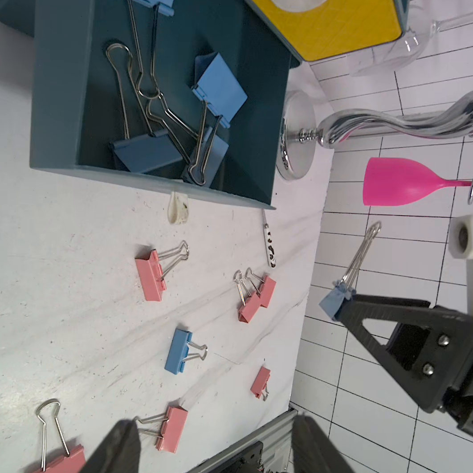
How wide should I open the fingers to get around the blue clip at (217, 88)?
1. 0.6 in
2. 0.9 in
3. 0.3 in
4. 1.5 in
4
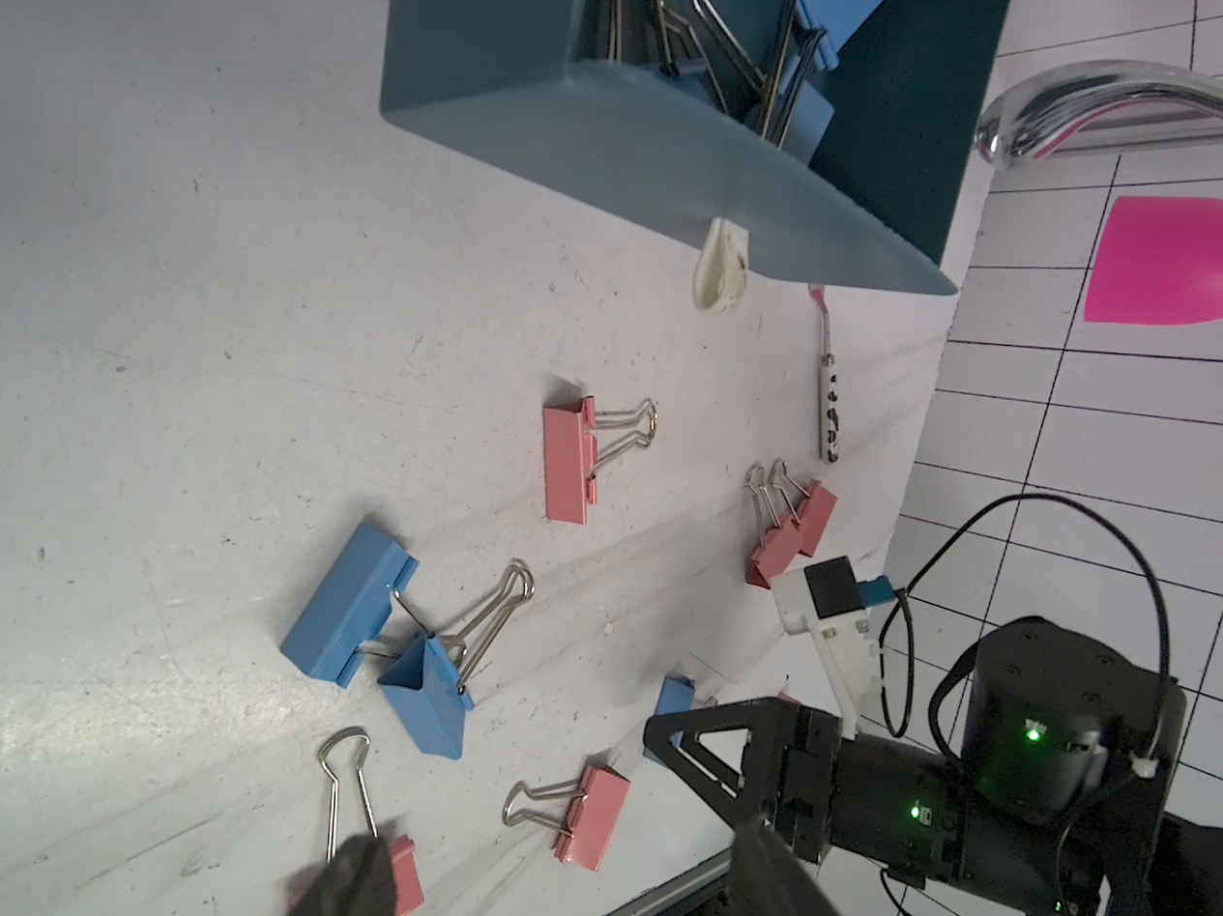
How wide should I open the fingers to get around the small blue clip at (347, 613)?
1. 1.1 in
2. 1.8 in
1
